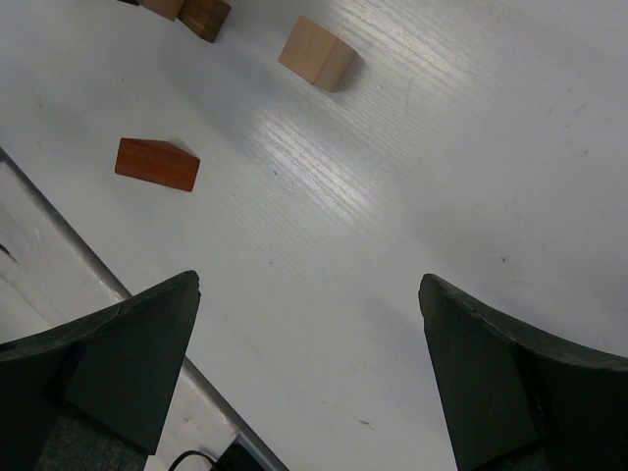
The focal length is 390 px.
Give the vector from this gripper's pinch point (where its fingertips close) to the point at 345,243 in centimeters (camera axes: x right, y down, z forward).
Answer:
(2.2, -1.1, 11.6)

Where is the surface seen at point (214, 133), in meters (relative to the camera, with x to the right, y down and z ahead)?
(-0.084, -0.078, 0.300)

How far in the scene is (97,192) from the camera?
373 millimetres

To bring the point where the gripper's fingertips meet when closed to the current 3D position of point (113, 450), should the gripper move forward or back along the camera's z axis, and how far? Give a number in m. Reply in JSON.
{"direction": "back", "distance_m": 0.059}

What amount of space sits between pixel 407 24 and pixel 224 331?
0.266 meters

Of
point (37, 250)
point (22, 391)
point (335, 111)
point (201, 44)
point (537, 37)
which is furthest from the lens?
point (37, 250)

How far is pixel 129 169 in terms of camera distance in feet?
0.975

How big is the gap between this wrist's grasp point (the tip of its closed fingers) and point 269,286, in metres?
0.156

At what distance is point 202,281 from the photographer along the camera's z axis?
329 millimetres

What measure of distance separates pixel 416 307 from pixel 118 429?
19.3cm

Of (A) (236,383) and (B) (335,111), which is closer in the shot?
(B) (335,111)

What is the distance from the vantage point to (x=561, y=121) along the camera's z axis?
0.656 ft

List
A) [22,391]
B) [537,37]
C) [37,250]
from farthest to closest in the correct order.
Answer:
[37,250]
[537,37]
[22,391]

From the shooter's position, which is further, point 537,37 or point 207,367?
point 207,367

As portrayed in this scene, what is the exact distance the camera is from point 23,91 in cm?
40.2

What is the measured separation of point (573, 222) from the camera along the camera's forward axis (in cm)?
20.4

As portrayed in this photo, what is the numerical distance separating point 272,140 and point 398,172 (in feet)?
0.315

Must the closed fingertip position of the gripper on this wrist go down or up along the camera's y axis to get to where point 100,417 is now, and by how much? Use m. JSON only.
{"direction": "down", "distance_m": 0.023}

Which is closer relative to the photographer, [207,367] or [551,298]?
[551,298]

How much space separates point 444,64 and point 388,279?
0.135 metres

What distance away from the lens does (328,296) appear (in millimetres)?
278

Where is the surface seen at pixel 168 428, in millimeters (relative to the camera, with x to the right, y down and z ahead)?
(-150, 191, 374)

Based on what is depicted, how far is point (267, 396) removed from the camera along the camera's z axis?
0.318 m

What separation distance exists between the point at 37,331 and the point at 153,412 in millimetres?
478

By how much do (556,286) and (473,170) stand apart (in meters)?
0.079

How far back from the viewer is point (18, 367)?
0.205 feet

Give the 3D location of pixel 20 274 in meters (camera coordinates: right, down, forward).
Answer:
(-0.362, 0.049, 0.457)
